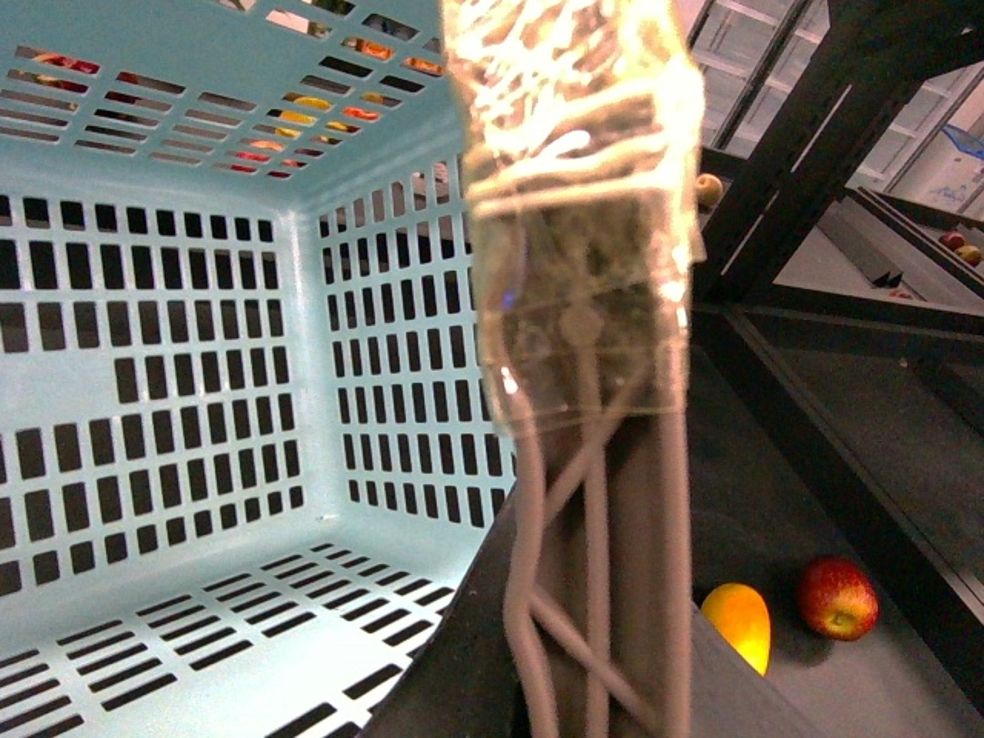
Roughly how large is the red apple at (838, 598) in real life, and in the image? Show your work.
Real size ≈ 8.9 cm
Edge pixels: (838, 557), (838, 638)
Size in pixels = 638 - 557 = 81 px
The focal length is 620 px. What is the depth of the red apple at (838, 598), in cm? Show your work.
Depth = focal length * real size / size in pixels = 620 * 8.9 / 81 = 68.1 cm
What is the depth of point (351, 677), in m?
0.224
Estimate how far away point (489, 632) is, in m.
0.068
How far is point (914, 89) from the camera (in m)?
0.750
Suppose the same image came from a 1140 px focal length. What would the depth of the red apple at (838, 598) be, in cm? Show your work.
Depth = focal length * real size / size in pixels = 1140 * 8.9 / 81 = 125.3 cm
